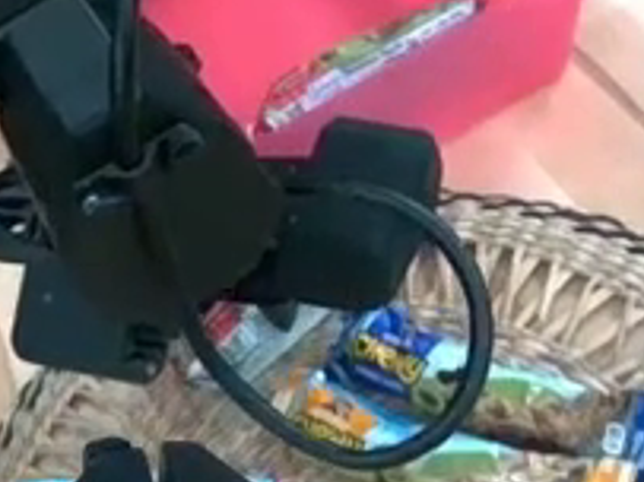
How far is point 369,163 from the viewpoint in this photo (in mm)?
352

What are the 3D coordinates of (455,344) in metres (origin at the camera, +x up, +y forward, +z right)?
(-0.041, 0.429, 0.050)

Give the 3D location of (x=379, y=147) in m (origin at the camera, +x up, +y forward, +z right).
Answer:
(0.030, 0.356, 0.016)

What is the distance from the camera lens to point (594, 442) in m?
0.39

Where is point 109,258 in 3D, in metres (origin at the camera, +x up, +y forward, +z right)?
(-0.004, 0.265, -0.055)

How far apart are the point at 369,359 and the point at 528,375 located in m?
0.06

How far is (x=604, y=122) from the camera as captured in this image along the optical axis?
50.6cm

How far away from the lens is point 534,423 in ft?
1.30

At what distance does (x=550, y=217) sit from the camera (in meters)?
0.47

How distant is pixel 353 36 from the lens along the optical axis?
1.748ft

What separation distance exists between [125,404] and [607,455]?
0.20 meters

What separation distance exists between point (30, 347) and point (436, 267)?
20.1 centimetres

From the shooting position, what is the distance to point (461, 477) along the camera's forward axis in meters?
0.39

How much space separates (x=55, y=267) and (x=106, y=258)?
3.84 inches

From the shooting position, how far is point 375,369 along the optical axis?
42.8cm

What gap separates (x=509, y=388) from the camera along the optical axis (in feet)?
1.33
